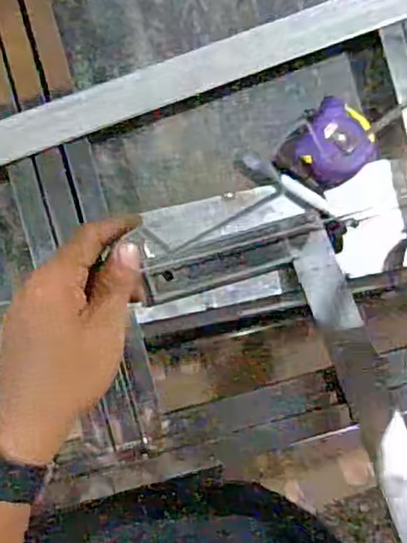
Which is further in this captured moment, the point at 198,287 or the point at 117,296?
the point at 198,287

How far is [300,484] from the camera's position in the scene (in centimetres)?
59.5

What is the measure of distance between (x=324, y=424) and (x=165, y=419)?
154mm

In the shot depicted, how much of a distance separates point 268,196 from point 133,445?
0.288 metres

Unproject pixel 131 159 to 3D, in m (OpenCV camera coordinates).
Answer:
(-0.074, -0.112, 0.656)

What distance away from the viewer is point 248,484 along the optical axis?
23.47 inches

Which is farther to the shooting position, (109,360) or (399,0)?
(399,0)

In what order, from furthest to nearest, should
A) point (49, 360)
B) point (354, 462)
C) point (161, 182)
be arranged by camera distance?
point (161, 182), point (354, 462), point (49, 360)

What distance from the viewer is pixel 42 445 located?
343 mm

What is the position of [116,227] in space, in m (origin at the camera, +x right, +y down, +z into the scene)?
(-0.054, -0.027, 0.391)

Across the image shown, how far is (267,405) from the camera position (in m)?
0.621

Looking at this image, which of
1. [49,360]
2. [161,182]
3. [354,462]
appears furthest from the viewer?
[161,182]

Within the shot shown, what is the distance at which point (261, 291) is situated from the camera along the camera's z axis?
0.656 metres

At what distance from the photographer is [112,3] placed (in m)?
0.683

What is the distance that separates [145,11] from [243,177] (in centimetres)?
19.8

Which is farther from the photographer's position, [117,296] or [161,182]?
[161,182]

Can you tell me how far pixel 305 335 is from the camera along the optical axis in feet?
2.096

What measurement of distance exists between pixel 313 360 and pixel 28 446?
0.357 meters

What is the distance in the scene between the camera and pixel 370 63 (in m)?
0.694

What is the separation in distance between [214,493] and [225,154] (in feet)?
1.129

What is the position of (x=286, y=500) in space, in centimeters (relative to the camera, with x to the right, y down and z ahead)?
(8.0, 21.9, 59.1)

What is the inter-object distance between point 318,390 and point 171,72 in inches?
13.20

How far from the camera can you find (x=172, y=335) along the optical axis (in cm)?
63.5
